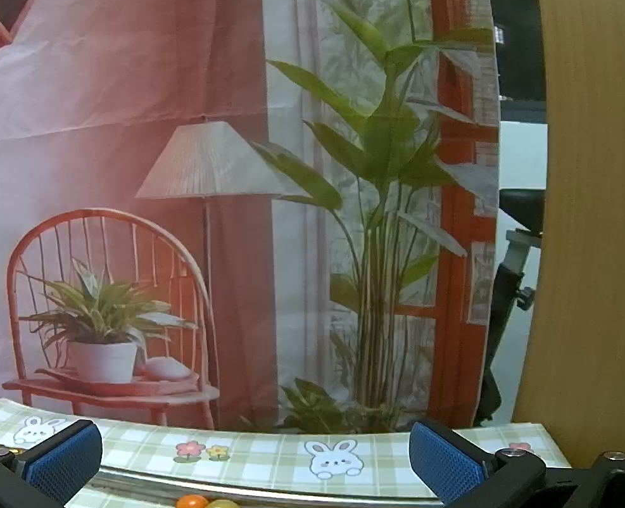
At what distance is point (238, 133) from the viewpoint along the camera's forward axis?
2.459 ft

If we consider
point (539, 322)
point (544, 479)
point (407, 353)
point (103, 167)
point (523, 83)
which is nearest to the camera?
point (544, 479)

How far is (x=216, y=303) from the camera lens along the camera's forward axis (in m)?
0.82

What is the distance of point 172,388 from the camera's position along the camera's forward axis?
850 mm

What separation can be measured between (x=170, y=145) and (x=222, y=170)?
0.10 meters

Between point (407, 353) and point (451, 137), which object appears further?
point (407, 353)

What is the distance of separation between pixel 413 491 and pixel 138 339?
1.832ft

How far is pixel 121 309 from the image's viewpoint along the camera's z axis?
808mm

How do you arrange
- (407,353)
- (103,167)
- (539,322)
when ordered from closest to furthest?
1. (539,322)
2. (103,167)
3. (407,353)

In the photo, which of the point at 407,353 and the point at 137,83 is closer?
the point at 137,83

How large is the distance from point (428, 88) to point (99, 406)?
0.86 meters

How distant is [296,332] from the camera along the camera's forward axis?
83.5 cm

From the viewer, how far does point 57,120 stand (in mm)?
719

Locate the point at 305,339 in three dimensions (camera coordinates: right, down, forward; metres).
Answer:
(-0.012, 0.152, 0.840)

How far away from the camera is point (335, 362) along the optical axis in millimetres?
849

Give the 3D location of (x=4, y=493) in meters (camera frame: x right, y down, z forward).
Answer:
(-0.052, 0.039, 0.060)

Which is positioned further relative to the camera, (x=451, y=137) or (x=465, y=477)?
(x=451, y=137)

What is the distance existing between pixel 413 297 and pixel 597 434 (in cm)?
39.8

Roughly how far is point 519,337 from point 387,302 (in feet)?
1.88

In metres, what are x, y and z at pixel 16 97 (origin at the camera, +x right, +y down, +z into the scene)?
(-0.522, -0.303, 0.702)

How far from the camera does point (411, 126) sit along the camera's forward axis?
2.501 ft

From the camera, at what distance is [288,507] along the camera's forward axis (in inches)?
19.16

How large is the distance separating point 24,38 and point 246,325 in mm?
679
